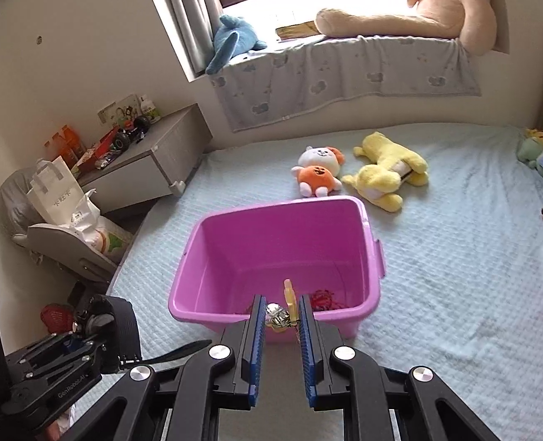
Of the spot at <472, 103> and the spot at <269, 39>, the one farther from the camera is the spot at <269, 39>.
A string stretched from the spot at <252, 48> to the spot at <105, 261> would measure 1222 millimeters.
The camera sees the spot at <105, 261> at a depth of 853 millimeters.
